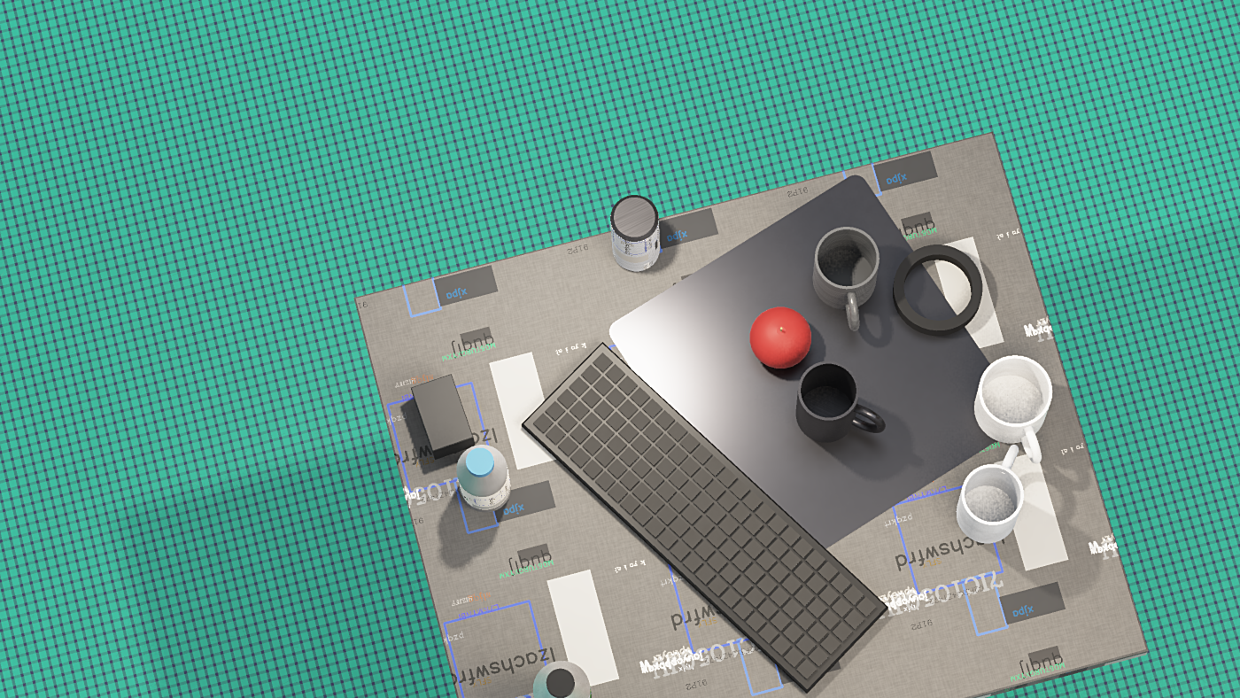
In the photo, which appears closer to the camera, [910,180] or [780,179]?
[910,180]

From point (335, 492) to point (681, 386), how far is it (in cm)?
103.5

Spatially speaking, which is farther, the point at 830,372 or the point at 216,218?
the point at 216,218

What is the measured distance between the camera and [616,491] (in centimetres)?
472.0

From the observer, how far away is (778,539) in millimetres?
4704

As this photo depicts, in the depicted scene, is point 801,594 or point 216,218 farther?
point 216,218

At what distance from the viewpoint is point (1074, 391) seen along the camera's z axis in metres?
5.702

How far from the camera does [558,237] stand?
5766 millimetres

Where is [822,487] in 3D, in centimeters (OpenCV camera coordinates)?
(22.3, 15.3, 473.4)

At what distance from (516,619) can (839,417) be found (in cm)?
42.0

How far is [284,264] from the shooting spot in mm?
5764

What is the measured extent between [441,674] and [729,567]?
1.010 metres

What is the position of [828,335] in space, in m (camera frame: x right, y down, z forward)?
(0.232, -0.015, 4.776)

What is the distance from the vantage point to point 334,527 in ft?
18.619

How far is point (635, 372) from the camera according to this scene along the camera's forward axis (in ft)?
15.607

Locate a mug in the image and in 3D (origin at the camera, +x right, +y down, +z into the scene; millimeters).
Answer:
[1014,402], at (437, 59, 4749)

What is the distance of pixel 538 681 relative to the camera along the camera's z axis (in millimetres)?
4582

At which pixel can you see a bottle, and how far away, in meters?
(484,478), 4.623 meters

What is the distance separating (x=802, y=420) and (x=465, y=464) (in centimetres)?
37.7
